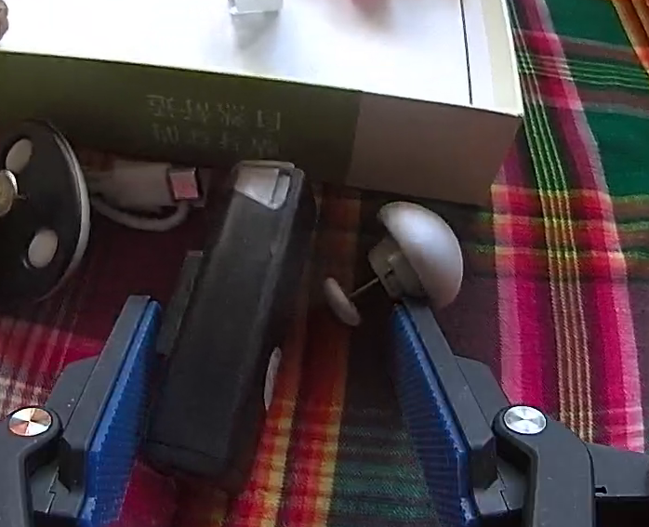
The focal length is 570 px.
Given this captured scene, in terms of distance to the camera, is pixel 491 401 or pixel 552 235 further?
pixel 552 235

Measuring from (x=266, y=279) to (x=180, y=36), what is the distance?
0.361 feet

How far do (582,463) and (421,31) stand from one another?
0.15 meters

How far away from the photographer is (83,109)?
0.14m

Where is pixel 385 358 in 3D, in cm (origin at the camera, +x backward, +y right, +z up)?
(-13.0, 1.4, -2.2)

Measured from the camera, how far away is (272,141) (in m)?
0.14

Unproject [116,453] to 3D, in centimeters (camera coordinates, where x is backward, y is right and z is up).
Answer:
(-8.3, -3.2, -3.1)

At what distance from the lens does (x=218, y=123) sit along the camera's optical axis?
0.14 metres

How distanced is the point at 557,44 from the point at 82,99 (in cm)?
16.7

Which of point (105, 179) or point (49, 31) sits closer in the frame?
point (105, 179)

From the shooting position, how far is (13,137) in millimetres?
127

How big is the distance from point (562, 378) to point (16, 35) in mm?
205

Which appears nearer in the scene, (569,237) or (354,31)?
(569,237)

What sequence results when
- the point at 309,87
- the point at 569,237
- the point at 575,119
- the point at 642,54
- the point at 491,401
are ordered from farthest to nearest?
the point at 642,54 → the point at 575,119 → the point at 569,237 → the point at 309,87 → the point at 491,401

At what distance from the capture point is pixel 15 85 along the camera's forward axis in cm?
13.0

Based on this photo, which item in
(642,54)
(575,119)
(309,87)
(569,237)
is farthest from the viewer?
(642,54)

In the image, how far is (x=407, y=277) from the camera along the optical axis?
119 millimetres

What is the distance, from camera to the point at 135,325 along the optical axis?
0.10 meters

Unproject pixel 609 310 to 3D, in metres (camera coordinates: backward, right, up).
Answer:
(-0.138, 0.075, -0.015)

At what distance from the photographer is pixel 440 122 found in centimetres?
12.6

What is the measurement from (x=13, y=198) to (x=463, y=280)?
108 mm

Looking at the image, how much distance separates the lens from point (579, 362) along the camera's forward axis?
5.18 inches
